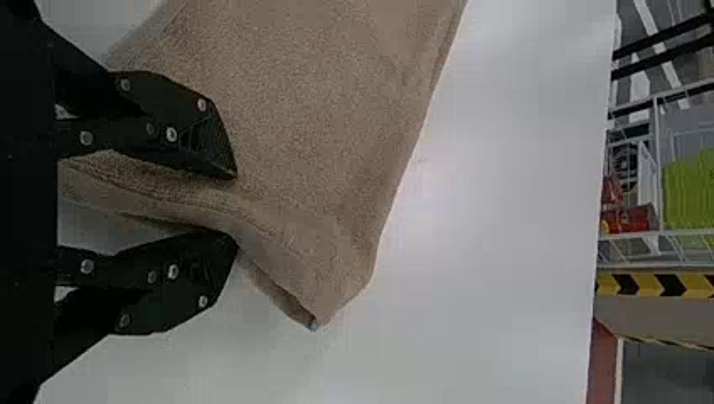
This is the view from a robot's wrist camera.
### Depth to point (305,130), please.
26.6 cm

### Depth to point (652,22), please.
485.3 cm

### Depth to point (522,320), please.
38.8 cm

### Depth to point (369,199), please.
28.6 cm

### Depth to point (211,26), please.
23.3 cm

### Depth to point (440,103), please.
36.5 cm

